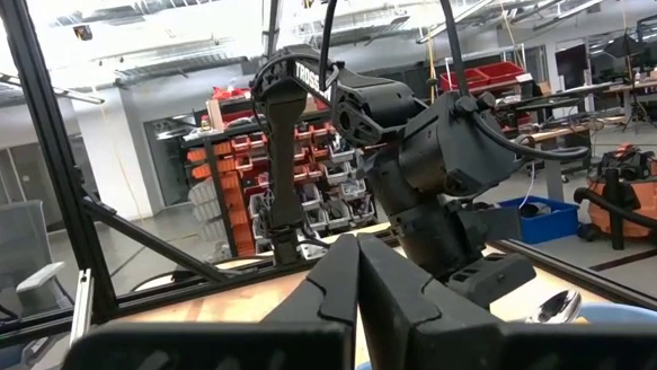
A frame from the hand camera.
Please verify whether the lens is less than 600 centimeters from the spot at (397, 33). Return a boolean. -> true
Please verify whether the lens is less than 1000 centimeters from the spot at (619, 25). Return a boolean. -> true
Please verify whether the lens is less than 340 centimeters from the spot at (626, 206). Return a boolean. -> true
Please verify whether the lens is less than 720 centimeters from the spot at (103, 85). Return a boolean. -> true
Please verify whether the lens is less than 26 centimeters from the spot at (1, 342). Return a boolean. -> false
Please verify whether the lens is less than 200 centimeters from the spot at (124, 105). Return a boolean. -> false
